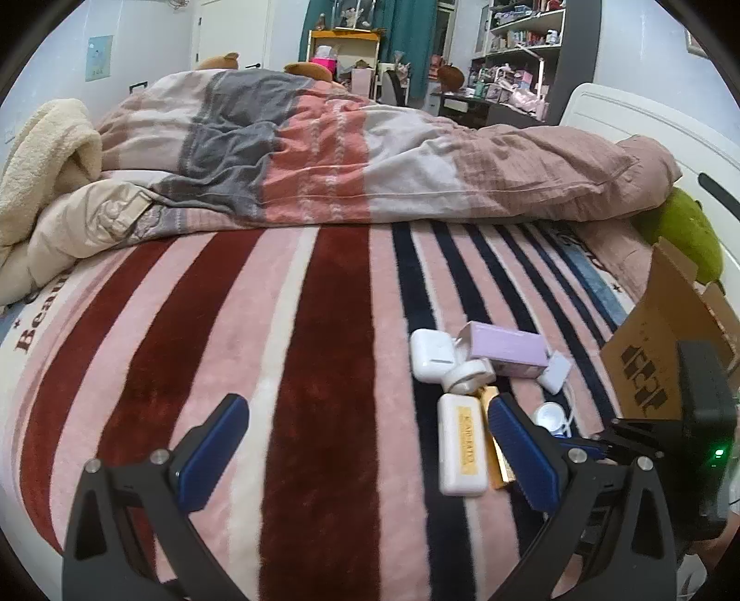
Query: Say how much deeper pixel x=464, y=312 sits than pixel x=384, y=550. No need to be exact. Don't use digits.
Result: One hundred seventy-four millimetres.
Query: From where the camera is, is pixel x=387, y=107 the more distant one compared to pixel x=463, y=386?
Result: Yes.
Query: Camera-to-pixel x=444, y=475 range? No need to be exact. Don't use digits.
Result: One hundred sixty-five millimetres.
Query: Depth-wise, pixel x=468, y=371 or pixel x=197, y=131: which comes first?
Result: Pixel x=468, y=371.
